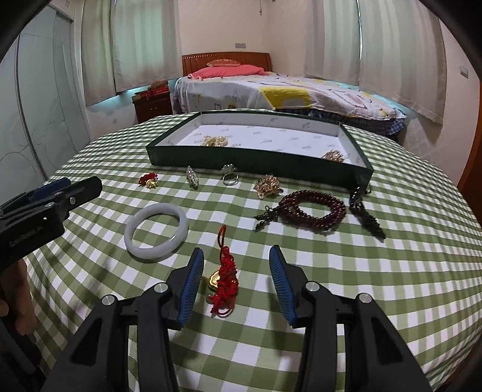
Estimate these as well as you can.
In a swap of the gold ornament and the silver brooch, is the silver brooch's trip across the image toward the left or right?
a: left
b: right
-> b
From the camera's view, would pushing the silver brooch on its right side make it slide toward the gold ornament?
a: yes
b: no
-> b
